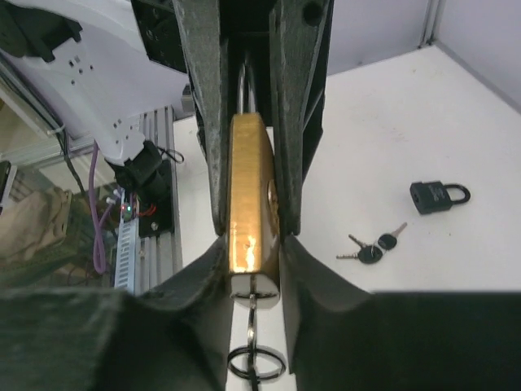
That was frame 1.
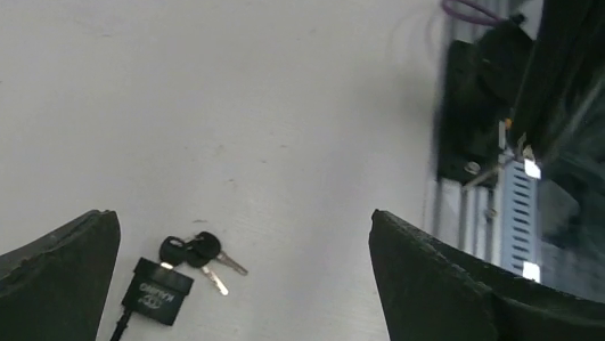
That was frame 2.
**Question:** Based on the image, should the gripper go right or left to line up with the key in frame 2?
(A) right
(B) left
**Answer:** (B)

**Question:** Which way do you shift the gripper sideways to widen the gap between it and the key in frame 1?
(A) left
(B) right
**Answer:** (A)

